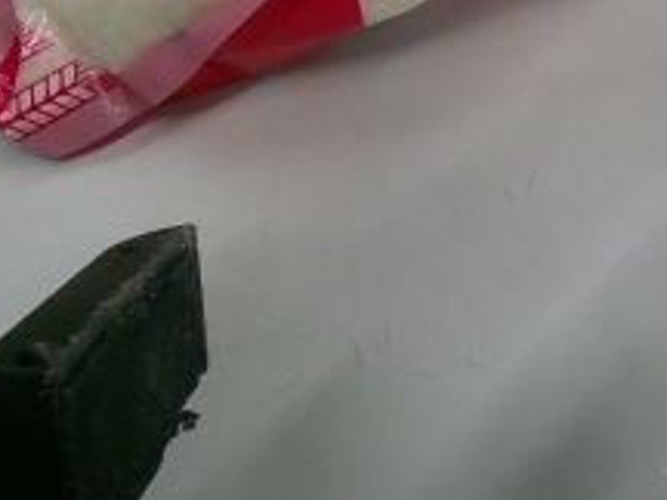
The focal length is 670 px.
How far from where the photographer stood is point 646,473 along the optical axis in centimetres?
12.1

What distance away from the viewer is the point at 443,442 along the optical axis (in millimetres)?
127

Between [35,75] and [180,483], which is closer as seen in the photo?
[180,483]

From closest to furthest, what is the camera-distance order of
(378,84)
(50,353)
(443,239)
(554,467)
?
(50,353), (554,467), (443,239), (378,84)

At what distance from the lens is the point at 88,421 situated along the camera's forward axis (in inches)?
2.84

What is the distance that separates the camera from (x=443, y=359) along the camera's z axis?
13.4cm

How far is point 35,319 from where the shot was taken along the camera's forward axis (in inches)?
3.01

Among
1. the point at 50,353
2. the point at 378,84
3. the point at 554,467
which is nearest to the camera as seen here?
the point at 50,353

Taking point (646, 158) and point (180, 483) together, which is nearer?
point (180, 483)

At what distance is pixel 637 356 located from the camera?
13.0 cm

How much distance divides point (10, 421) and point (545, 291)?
0.10 metres

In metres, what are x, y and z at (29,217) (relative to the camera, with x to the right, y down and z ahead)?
(-0.066, -0.007, 0.156)

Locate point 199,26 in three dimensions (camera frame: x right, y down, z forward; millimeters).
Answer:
(-26, -45, 136)

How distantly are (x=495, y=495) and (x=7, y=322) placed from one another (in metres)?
0.10

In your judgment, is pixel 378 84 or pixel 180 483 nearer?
pixel 180 483

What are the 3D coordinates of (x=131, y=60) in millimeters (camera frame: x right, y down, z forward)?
(-42, -40, 144)

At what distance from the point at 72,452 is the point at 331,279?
7.9 cm

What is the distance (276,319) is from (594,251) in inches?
2.75

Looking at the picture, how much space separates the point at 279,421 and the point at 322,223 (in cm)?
4.4

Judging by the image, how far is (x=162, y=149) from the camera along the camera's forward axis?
162 millimetres

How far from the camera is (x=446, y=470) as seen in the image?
0.408ft

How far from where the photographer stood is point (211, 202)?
155 millimetres
